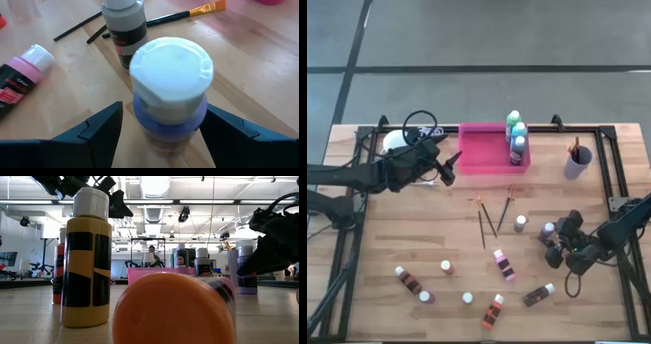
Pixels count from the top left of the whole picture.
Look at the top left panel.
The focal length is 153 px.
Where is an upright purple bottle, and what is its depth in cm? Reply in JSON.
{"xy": [170, 99], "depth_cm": 5.3}
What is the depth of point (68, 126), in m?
0.145
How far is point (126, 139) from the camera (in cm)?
13.3
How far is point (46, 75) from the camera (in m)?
0.183
